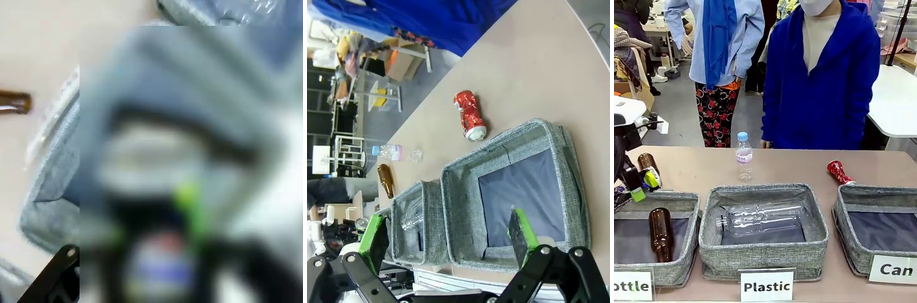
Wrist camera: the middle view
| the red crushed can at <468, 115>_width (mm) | 48 |
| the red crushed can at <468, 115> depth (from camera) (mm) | 522 |
